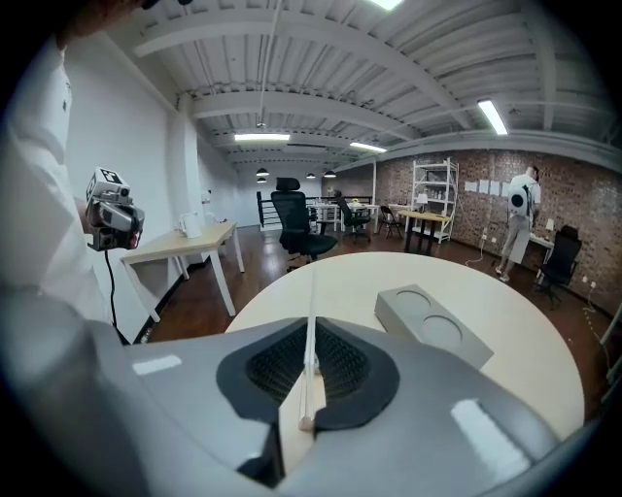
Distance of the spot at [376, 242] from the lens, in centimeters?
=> 311.0cm.
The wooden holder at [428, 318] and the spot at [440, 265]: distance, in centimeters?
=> 47.4cm.
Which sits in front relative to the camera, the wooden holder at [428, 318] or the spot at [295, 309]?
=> The wooden holder at [428, 318].
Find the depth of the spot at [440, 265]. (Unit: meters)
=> 0.534m.
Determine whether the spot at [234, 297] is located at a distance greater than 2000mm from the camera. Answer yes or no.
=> No.
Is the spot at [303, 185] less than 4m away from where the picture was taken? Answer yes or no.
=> No.
